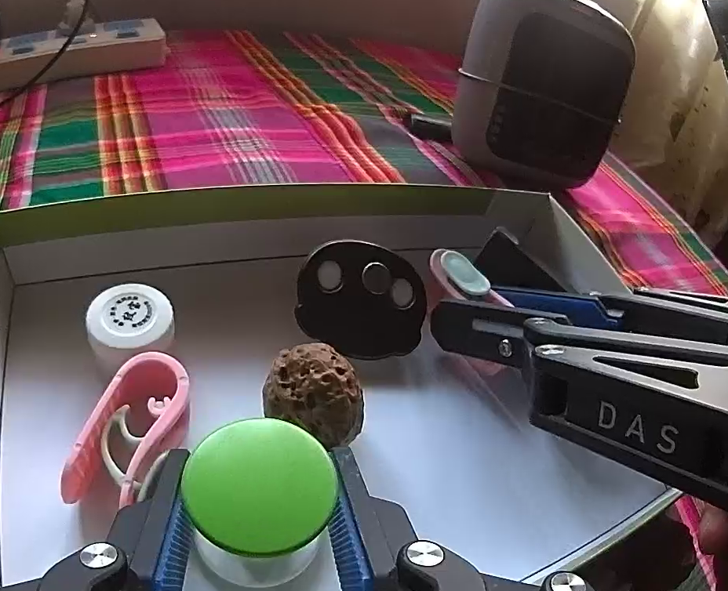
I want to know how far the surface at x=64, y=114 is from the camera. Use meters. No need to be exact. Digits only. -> 0.25
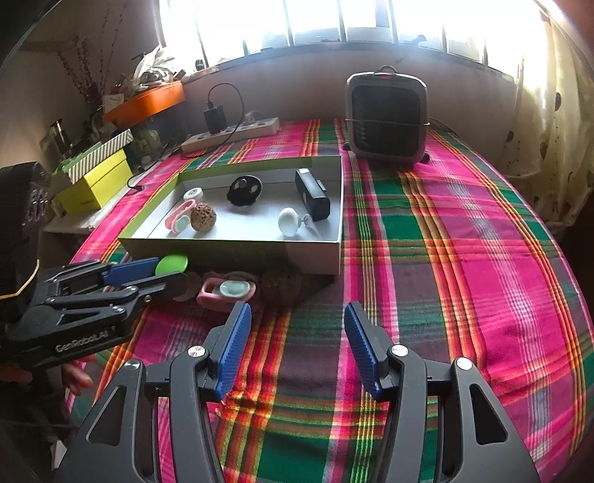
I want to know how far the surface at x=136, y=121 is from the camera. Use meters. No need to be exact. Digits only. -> 0.45
